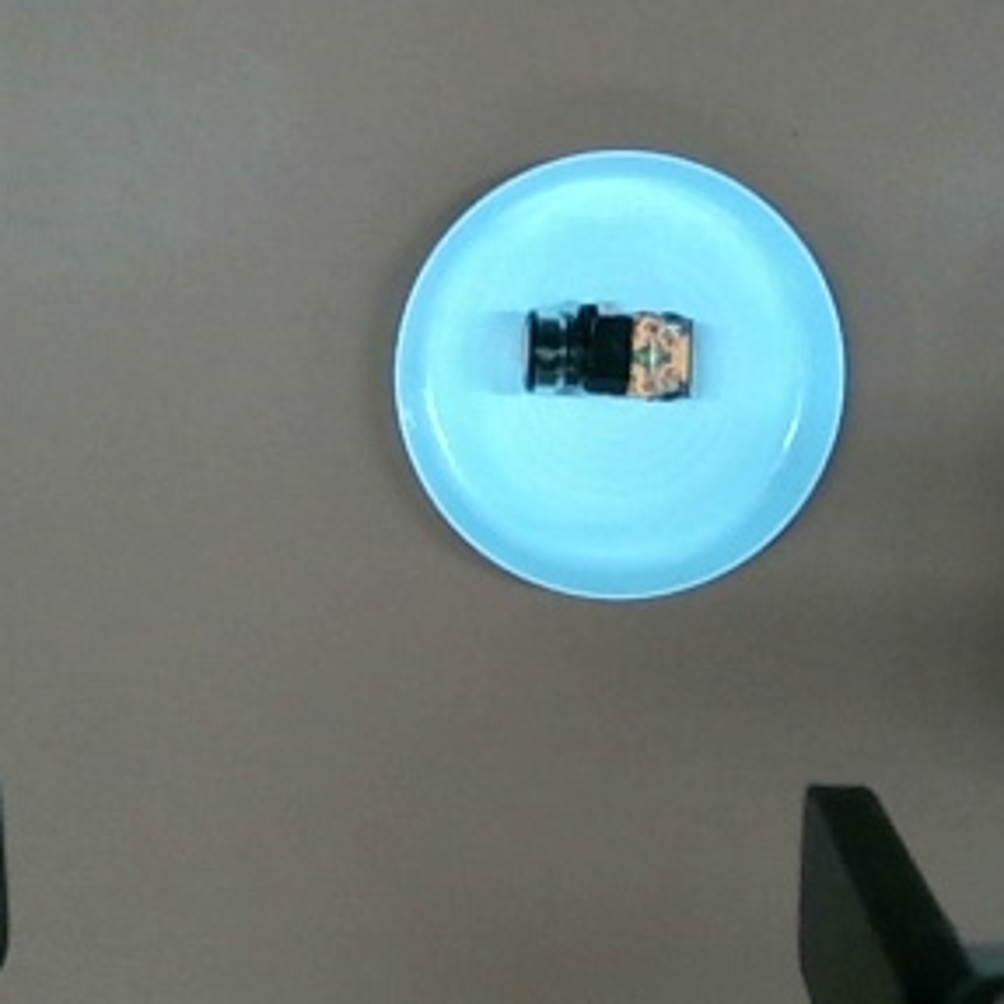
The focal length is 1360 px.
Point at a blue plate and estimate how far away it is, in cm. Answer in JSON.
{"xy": [603, 498], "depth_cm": 57.8}
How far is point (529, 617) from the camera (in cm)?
58.5
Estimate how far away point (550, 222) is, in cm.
57.0
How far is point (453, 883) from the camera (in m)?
0.590
